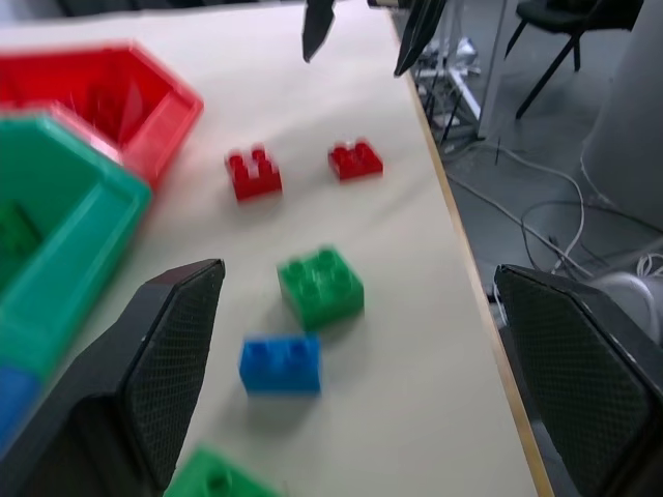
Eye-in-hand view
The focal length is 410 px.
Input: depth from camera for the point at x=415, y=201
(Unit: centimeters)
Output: Depth: 26.7 centimeters.
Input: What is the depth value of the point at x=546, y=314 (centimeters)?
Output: 8.1 centimeters.
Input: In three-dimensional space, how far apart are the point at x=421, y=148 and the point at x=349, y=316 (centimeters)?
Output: Looks like 16.5 centimeters.
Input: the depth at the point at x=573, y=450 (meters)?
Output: Somewhere near 0.071 meters.
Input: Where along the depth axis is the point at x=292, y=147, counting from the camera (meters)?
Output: About 0.328 meters.
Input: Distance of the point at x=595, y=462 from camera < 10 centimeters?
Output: yes
